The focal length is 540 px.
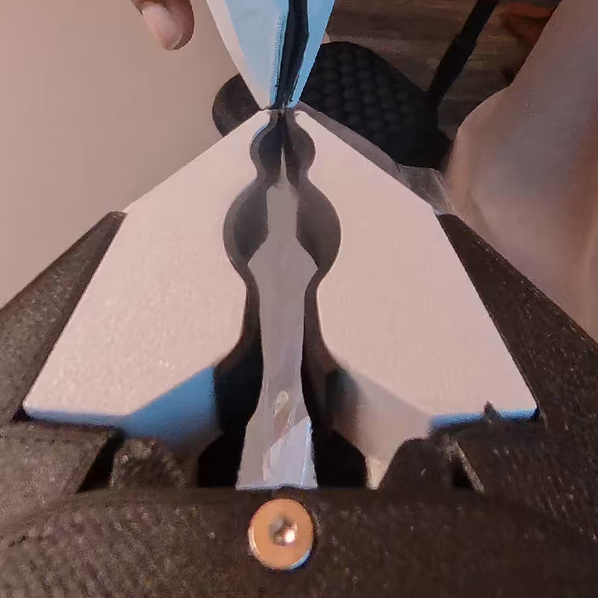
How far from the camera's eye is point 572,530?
6.2 cm

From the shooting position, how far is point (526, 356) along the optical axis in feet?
0.250

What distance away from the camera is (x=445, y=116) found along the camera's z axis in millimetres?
1590

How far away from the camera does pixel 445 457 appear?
0.067 metres
